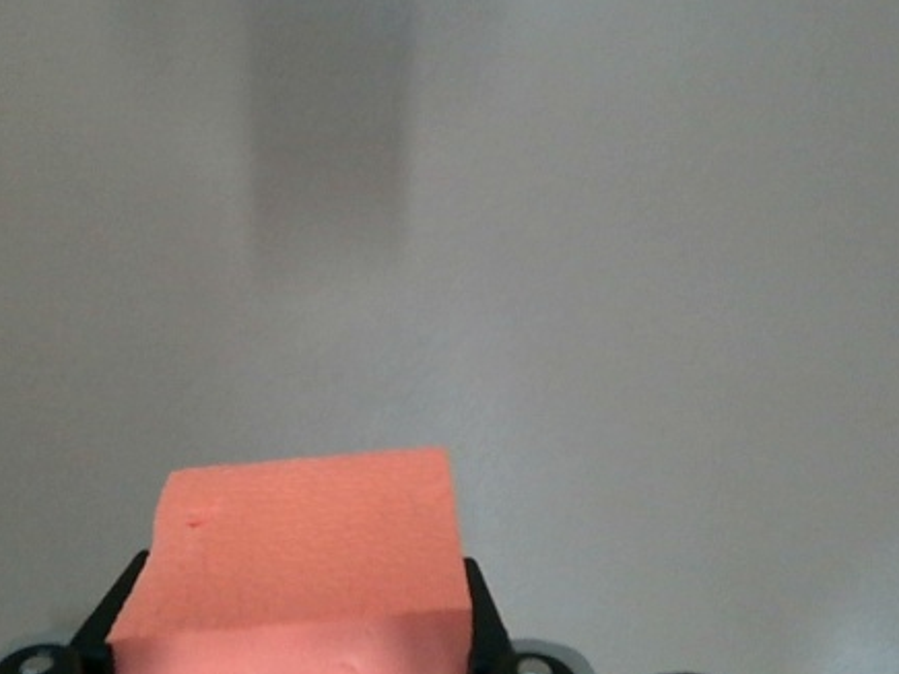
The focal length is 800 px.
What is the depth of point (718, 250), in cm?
32.9
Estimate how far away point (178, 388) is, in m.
0.35
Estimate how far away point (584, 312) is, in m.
0.34
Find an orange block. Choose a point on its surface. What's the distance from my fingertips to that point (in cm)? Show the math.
Where the fingertips would meet: at (306, 620), depth: about 16.4 cm
Orange block: at (289, 639), depth: about 12.2 cm
Ahead = object depth - fingertip depth = 12.2 - 16.4 = -4.2 cm
Right of the fingertips: about 0.0 cm
Down from the fingertips: about -1.3 cm
Distance = sqrt(ahead^2 + right^2 + down^2) = sqrt((-4.2)^2 + 0.0^2 + (-1.3)^2) = 4.4 cm
